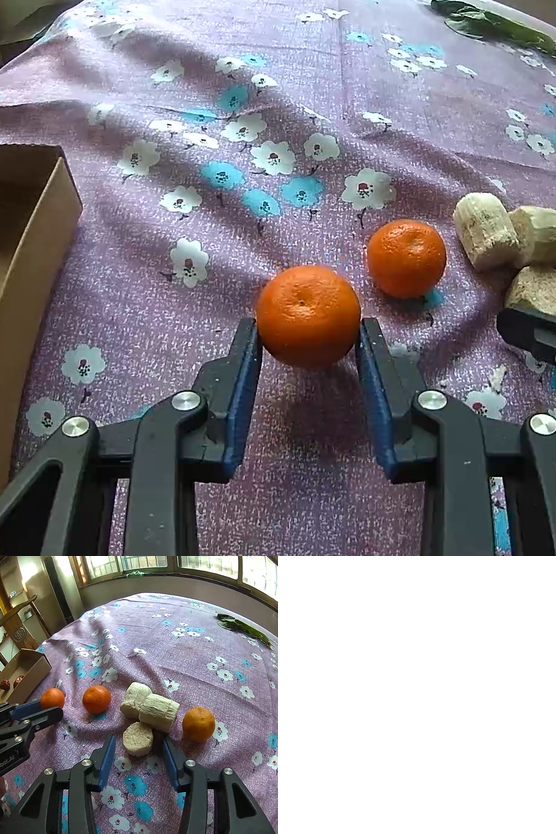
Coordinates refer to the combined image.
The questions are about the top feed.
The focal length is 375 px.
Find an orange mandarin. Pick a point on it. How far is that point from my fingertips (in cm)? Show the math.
Where the fingertips would meet: pixel (308, 328), depth ≈ 13.1 cm
Orange mandarin: pixel (310, 316), depth ≈ 10.8 cm
Ahead = object depth − fingertip depth = 10.8 − 13.1 = -2.3 cm
Right of the fingertips ≈ 0.1 cm
Down from the fingertips ≈ -1.0 cm
Straight-line distance = √(ahead² + right² + down²) = √((-2.3)² + 0.1² + (-1.0)²) = 2.5 cm
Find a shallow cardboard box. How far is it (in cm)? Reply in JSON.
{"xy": [26, 248], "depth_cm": 11.0}
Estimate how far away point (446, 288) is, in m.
0.163
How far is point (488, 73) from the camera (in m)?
0.311
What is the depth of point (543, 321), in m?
0.127
